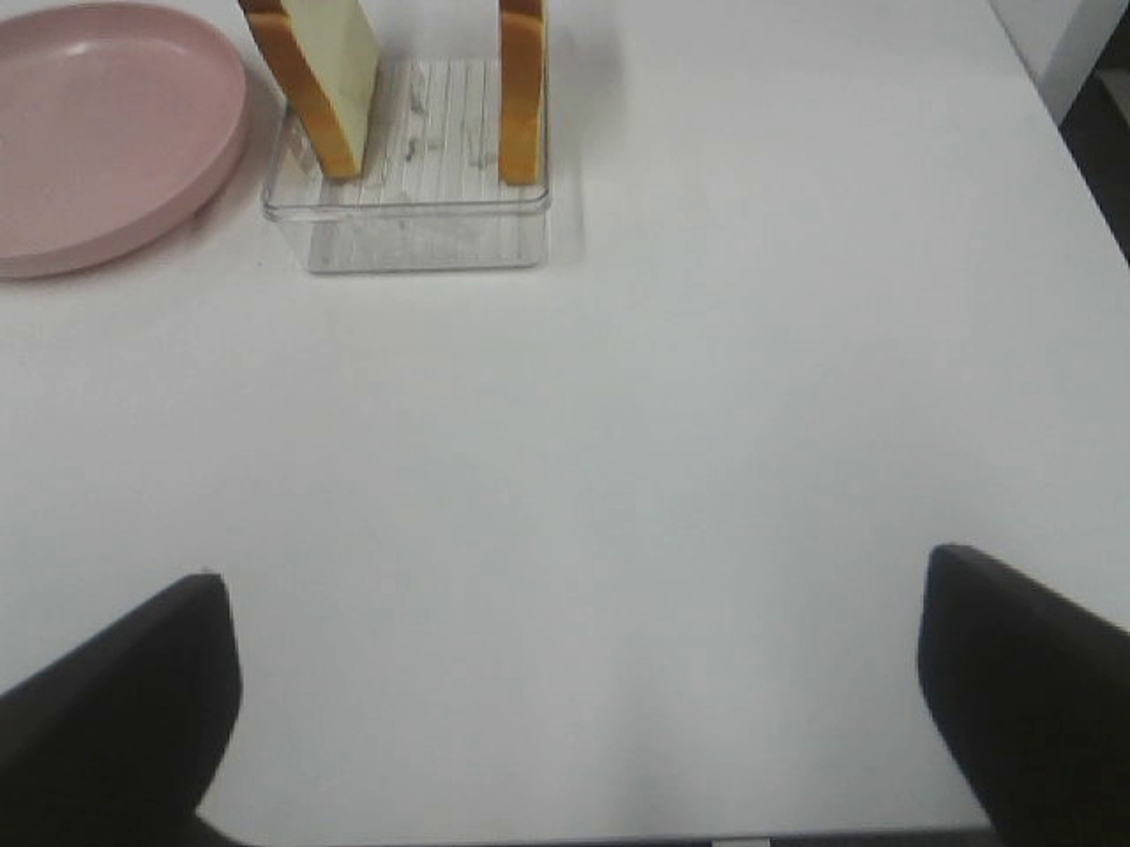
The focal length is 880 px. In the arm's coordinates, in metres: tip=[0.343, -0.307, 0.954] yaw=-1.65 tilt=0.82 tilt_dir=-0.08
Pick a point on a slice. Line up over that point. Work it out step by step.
Slice: at (320, 52)
Where the gripper would land: (553, 747)
Offset right in the image ≈ -0.110 m
Offset up in the image ≈ 0.310 m
Image right, in the arm's axes = (cos(yaw), sin(yaw)) = (cos(-1.65), sin(-1.65)) = (-0.079, -0.997)
Image up, in the arm's axes = (-sin(yaw), cos(yaw)) = (0.997, -0.079)
Move = offset right × image right + offset up × image up = -0.110 × (-0.079, -0.997) + 0.310 × (0.997, -0.079) = (0.318, 0.085) m
Target = tip + move = (0.343, -0.307) + (0.318, 0.085) = (0.661, -0.222) m
Distance to move = √(0.318² + 0.085²) = 0.329 m
Lined up before the move (within 0.02 m)? 0.329 ≥ 0.02, so no
